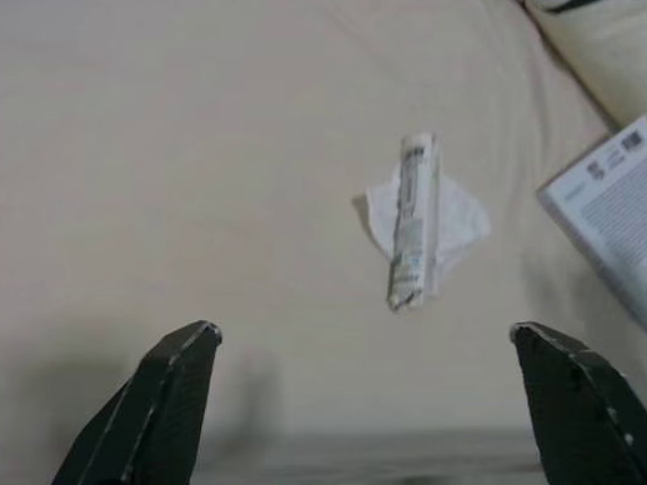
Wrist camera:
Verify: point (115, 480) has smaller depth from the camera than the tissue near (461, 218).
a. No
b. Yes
b. Yes

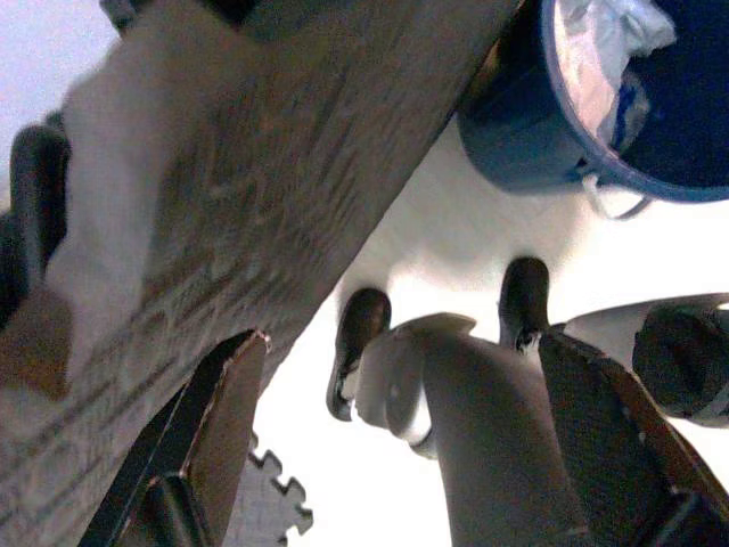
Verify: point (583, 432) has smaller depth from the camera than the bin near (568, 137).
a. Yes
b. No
a. Yes

